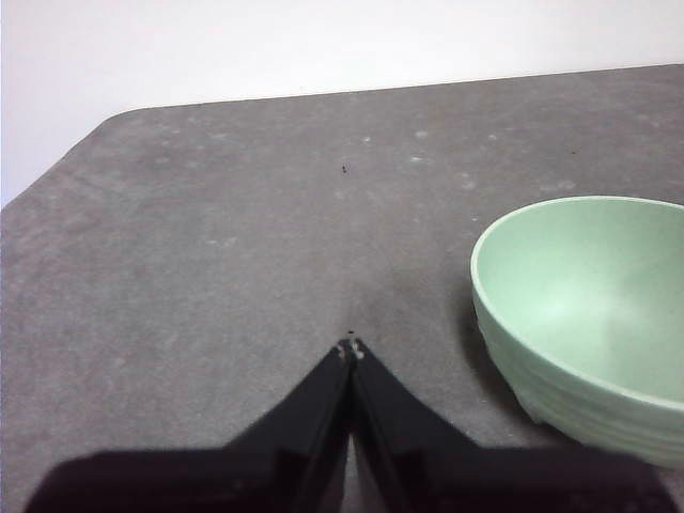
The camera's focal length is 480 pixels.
Estimate the camera's range to the green bowl seen at x=581, y=310. Round it. Write numbers in words.
twenty-nine centimetres
Find the real distance, not the image one, between the green bowl seen at x=581, y=310 and the spot at x=471, y=359. Round it. Write numbers in words.
seven centimetres
Of the spot at x=471, y=359 and the spot at x=39, y=135, which sits deeper in the scene?
the spot at x=39, y=135
closer one? the spot at x=478, y=292 / the spot at x=323, y=197
the spot at x=478, y=292
